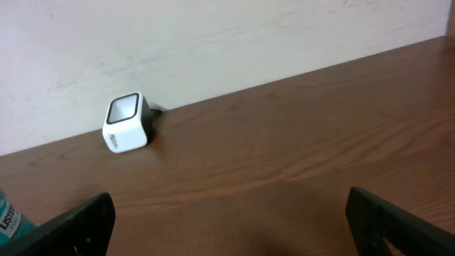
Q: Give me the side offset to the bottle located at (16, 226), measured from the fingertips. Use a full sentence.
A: For the fingers to line up with the bottle located at (16, 226), the hand should shift 25.3 cm to the left.
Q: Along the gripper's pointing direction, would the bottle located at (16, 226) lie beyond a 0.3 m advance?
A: no
